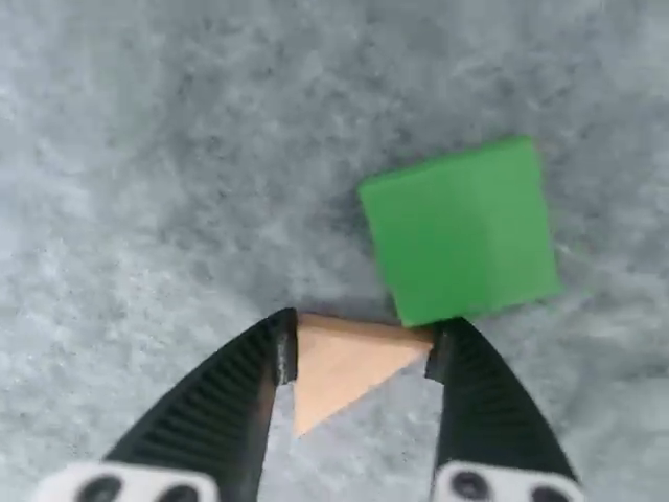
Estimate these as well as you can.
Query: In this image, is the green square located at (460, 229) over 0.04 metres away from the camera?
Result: yes
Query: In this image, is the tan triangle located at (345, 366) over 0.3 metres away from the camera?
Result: no
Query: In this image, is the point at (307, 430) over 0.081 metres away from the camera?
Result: yes
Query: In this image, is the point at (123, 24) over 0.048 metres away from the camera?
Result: yes
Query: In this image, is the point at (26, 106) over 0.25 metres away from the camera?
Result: no
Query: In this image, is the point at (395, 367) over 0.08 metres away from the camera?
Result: yes
